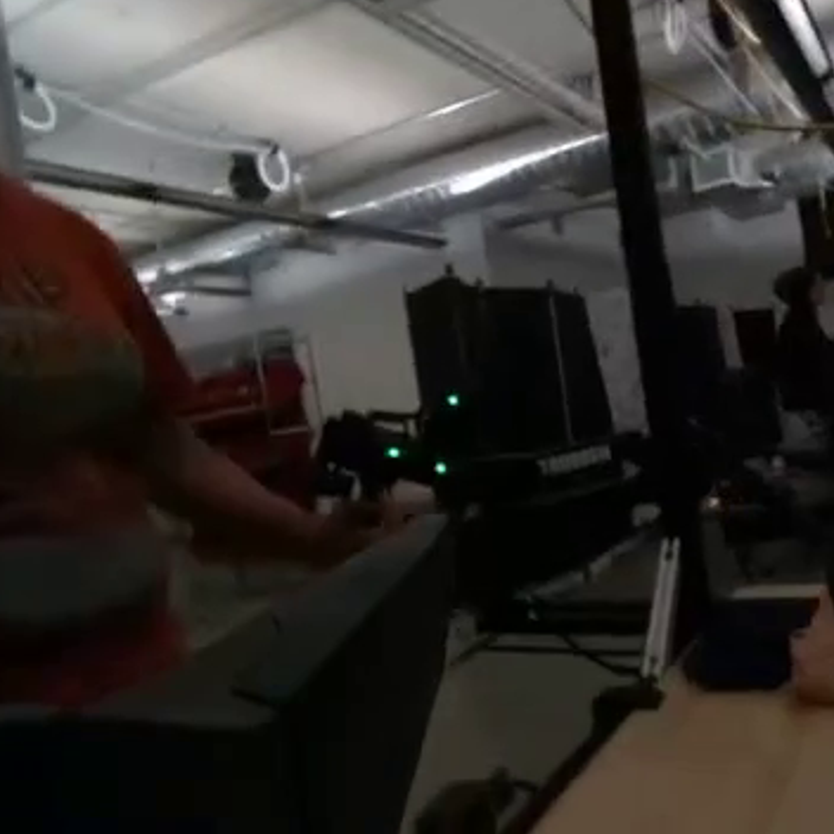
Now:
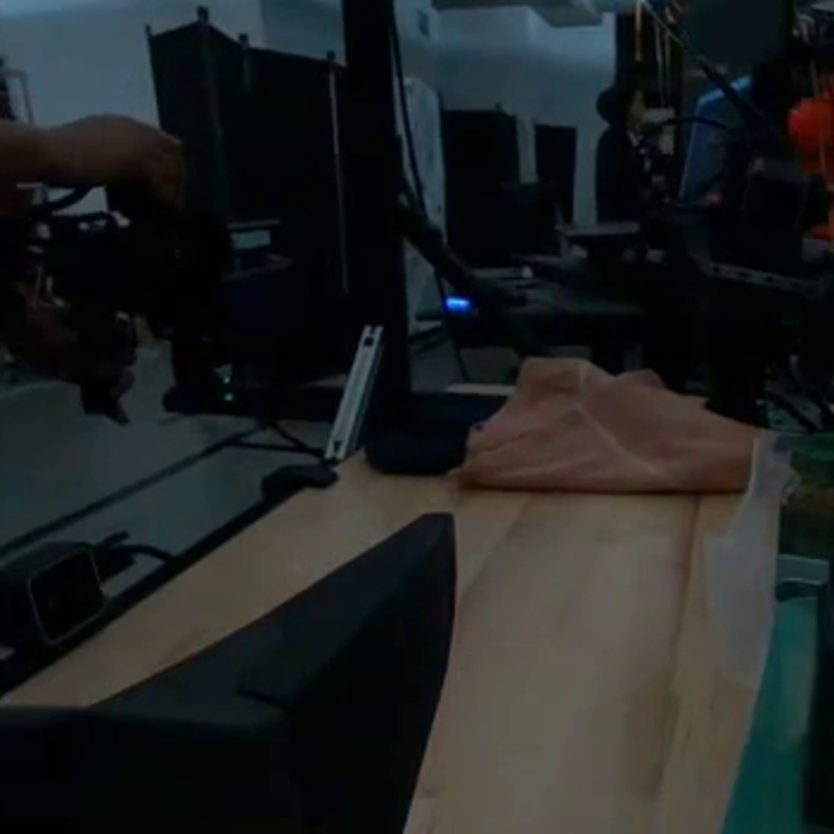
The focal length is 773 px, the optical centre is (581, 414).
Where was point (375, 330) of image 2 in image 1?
[673, 543]
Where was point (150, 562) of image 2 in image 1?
[523, 796]
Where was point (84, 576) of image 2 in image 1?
[485, 816]
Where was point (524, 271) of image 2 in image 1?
[775, 461]
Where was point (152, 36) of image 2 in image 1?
[408, 294]
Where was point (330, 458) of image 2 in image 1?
[647, 676]
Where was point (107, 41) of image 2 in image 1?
[369, 303]
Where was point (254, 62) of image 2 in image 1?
[489, 301]
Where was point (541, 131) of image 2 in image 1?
[740, 318]
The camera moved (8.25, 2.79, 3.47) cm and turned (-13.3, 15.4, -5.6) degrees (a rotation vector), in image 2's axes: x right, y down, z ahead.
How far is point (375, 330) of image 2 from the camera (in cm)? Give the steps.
Match in image 1: (673, 543)
Lens distortion: small
Corrected for the turn = (673, 543) rotated by (13.3, -15.4, 5.6) degrees = (459, 360)
Shift in x = 459 - 375 = 84 px
Pixels from centre = 459 - 581 = -122 px
Depth = (focal length * move right - pixels from centre * move ahead) / shift = (773 * 8.25 - (-122) * 3.47) / 84 = (6377.25 - (-423.34)) / 84 = 6800.59 / 84 = 81.0 cm
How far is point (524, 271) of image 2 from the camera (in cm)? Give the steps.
Match in image 1: (775, 461)
Lens distortion: small
Corrected for the turn = (775, 461) rotated by (13.3, -15.4, 5.6) degrees = (567, 289)
Shift in x = 567 - 524 = 43 px
Pixels from centre = 567 - 581 = -14 px
Depth = (focal length * move right - pixels from centre * move ahead) / shift = (773 * 8.25 - (-14) * 3.47) / 43 = (6377.25 - (-48.58)) / 43 = 6425.83 / 43 = 149.4 cm
